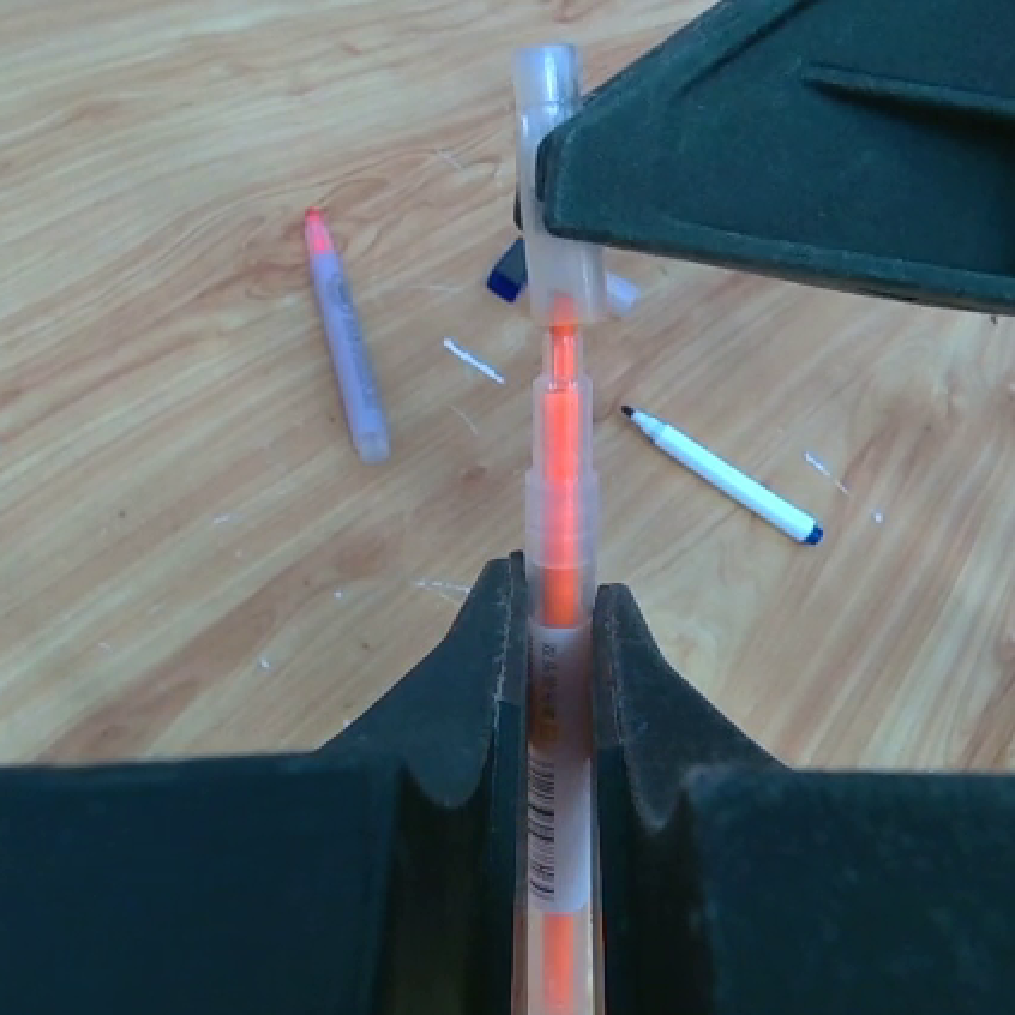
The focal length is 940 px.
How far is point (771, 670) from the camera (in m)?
0.318
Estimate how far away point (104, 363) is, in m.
0.286
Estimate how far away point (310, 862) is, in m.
0.032
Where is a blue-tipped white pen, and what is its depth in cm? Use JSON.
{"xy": [701, 459], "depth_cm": 34.5}
